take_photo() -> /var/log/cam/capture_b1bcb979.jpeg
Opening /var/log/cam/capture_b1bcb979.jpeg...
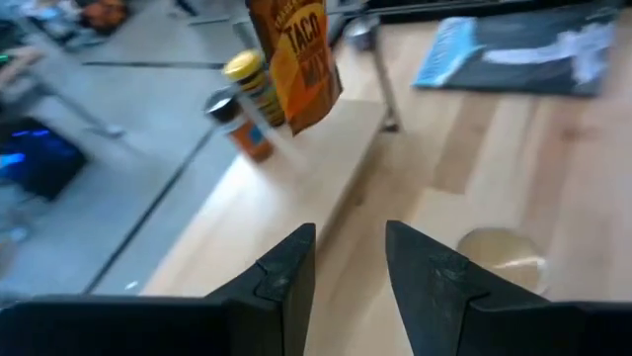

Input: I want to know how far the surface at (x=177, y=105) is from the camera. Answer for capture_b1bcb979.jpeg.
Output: 2.64 m.
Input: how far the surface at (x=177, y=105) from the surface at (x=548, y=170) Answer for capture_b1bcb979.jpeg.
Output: 2.77 m.
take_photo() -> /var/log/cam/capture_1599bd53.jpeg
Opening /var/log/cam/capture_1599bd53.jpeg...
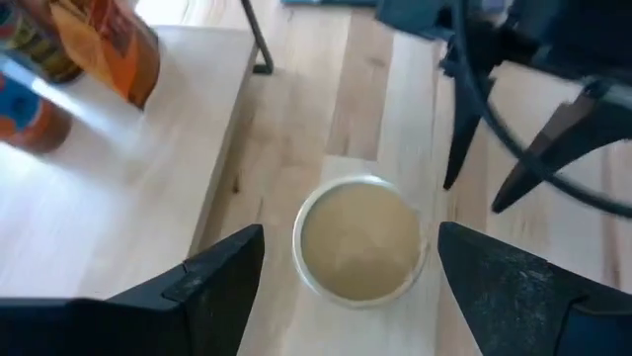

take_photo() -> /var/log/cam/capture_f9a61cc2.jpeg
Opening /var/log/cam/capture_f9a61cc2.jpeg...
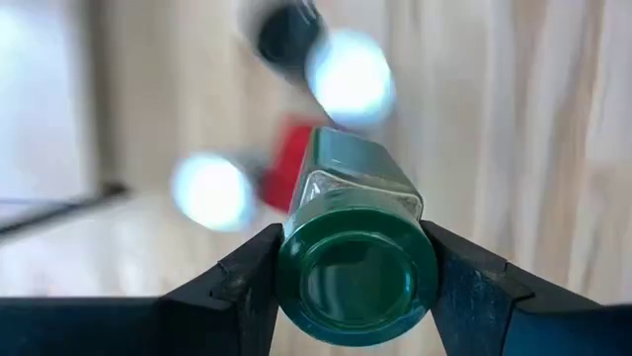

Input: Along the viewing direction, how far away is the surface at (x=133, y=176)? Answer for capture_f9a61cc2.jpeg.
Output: 0.32 m.
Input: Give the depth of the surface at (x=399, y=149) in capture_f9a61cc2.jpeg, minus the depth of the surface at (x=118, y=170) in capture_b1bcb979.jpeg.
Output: -2.11 m.
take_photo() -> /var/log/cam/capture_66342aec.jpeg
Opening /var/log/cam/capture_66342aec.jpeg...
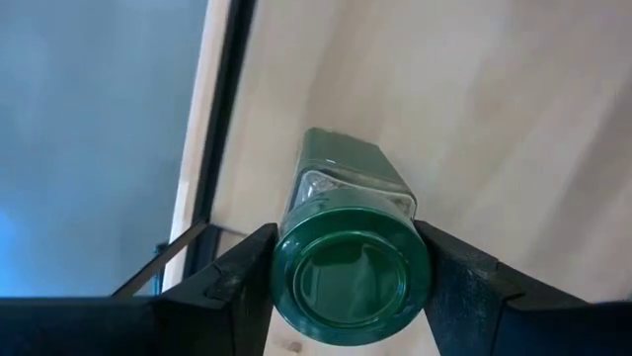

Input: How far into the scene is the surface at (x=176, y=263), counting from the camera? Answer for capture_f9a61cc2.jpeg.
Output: 0.33 m.
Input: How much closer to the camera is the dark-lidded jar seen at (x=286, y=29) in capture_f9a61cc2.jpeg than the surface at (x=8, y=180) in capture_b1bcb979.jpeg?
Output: 2.11 m.
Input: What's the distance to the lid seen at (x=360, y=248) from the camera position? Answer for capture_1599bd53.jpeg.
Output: 0.14 m.
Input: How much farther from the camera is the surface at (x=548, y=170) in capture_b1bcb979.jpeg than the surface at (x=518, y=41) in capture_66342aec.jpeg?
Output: 0.17 m.
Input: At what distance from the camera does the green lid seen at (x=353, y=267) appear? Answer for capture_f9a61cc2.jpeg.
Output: 0.08 m.
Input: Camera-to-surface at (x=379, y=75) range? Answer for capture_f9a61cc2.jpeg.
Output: 0.18 m.
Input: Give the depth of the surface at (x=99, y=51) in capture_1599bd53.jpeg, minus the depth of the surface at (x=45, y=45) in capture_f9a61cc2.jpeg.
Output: -0.04 m.
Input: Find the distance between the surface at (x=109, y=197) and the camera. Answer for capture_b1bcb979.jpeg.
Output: 2.24 m.
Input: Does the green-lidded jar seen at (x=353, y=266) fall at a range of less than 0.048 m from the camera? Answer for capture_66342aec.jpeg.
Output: No.
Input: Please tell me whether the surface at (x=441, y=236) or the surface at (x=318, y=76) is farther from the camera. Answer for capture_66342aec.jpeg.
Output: The surface at (x=318, y=76).
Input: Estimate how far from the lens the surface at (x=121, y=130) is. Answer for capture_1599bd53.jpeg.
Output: 0.25 m.
